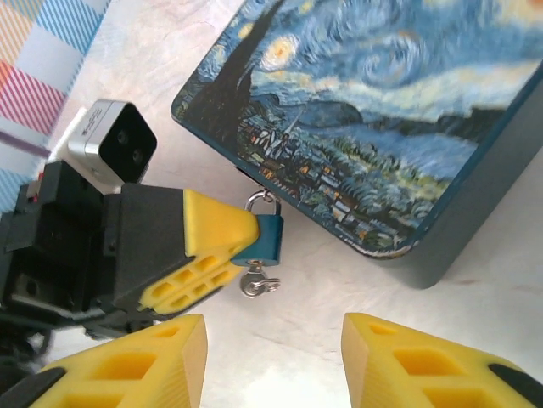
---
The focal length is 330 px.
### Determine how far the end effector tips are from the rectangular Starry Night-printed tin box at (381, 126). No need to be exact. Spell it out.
eight centimetres

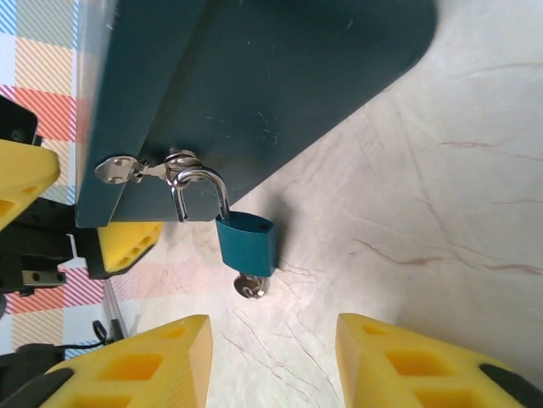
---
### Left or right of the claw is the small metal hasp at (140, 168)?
left

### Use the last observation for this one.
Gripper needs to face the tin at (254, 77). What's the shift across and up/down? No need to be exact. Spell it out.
left by zero centimetres / up by six centimetres

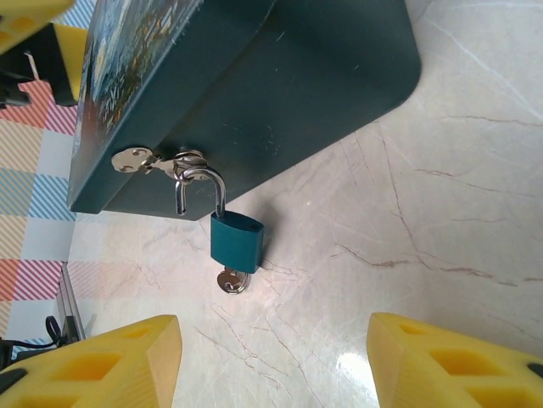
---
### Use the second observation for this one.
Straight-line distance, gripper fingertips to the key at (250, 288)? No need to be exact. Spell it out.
six centimetres

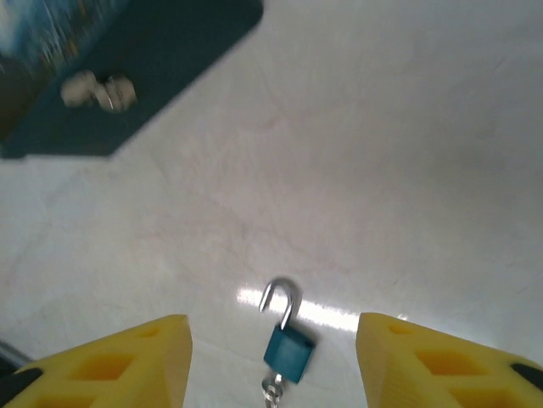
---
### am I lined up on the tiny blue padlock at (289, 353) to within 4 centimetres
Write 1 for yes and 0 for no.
0

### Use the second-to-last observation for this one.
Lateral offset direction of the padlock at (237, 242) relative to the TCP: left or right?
left

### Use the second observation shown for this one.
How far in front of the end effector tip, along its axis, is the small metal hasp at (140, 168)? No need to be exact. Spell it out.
four centimetres

